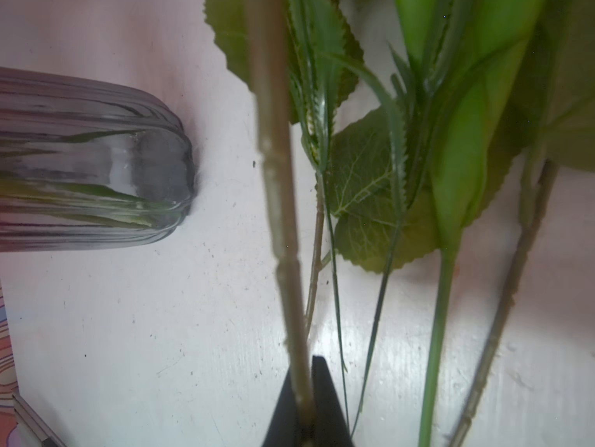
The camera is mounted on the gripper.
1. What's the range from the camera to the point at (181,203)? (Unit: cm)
19.2 centimeters.
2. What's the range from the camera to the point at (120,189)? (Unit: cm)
16.1 centimeters.
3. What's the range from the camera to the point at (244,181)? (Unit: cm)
17.2 centimeters.
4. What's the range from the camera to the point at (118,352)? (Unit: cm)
30.1 centimeters.
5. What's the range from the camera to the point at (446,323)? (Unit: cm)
11.6 centimeters.
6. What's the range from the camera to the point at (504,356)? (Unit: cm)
10.5 centimeters.
